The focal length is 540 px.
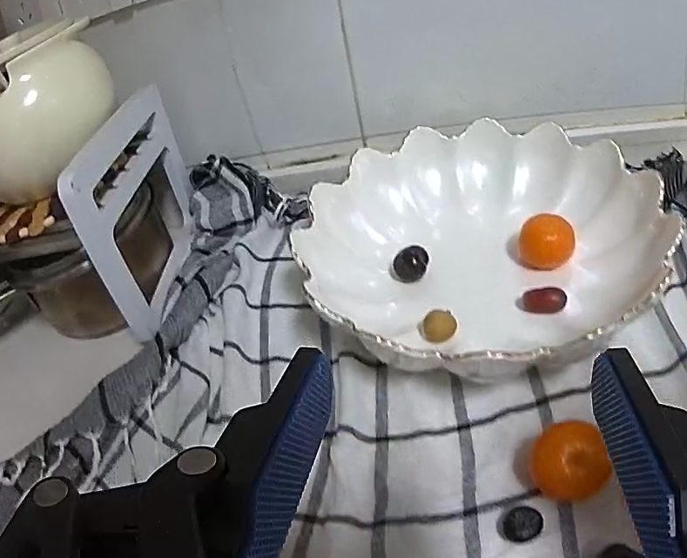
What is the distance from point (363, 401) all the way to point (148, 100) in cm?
31.4

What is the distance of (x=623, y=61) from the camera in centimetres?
42.8

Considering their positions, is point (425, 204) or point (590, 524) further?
point (425, 204)

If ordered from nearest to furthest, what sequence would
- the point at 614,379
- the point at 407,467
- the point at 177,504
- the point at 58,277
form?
the point at 177,504 < the point at 614,379 < the point at 407,467 < the point at 58,277

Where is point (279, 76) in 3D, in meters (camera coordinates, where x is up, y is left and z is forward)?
(0.185, 0.065, 0.473)

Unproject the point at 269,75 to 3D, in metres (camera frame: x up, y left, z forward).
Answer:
(0.186, 0.075, 0.473)

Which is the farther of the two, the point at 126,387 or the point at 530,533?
the point at 126,387

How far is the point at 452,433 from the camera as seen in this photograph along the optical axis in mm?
317

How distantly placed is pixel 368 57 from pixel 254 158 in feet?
0.515

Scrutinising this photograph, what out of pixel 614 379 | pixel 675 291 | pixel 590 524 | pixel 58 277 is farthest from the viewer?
pixel 58 277

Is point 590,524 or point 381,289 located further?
point 381,289

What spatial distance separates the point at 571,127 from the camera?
0.481m

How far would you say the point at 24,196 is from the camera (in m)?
0.388

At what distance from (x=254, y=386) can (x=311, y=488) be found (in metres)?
0.096

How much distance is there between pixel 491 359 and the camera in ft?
0.880

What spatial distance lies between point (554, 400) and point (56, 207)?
1.284 ft

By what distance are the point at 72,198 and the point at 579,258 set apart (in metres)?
0.377

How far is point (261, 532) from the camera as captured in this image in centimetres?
7.6

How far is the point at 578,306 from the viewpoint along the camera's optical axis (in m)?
0.354

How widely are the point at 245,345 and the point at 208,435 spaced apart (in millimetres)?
82

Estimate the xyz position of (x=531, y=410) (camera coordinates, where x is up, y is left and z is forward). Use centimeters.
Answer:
(-8.4, -11.4, 31.3)

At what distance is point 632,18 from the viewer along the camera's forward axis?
39.8 cm

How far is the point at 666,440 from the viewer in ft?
0.244
